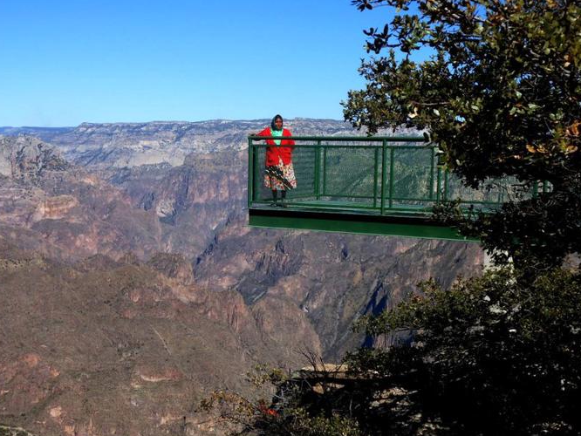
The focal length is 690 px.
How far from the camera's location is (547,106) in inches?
273

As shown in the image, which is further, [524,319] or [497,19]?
[524,319]

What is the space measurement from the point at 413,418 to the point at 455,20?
9.14 metres

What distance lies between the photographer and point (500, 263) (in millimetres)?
8431

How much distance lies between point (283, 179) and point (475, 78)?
7725 mm

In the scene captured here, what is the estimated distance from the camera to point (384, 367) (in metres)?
16.8

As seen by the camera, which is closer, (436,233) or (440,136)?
(440,136)

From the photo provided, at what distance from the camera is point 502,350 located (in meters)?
14.1

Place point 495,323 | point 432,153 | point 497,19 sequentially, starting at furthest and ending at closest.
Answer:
point 495,323
point 432,153
point 497,19

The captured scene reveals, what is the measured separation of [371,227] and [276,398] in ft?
21.1

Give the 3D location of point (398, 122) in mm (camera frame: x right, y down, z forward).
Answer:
(1599, -1417, 10267)

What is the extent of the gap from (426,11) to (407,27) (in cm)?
24

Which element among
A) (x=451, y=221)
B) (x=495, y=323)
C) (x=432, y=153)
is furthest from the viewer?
(x=495, y=323)

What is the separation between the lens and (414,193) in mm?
13413

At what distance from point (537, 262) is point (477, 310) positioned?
6.91 metres

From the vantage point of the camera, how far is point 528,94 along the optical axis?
719 cm

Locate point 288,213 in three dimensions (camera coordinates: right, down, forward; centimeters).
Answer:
(-5, -10, 1456)

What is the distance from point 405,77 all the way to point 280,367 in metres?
14.0

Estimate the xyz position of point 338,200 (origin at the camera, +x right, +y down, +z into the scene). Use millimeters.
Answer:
(1034, -381, 14725)

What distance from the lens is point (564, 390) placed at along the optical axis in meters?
12.4

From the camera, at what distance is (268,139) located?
46.8 feet

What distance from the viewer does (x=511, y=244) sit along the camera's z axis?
780 cm

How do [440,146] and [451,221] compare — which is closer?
[440,146]
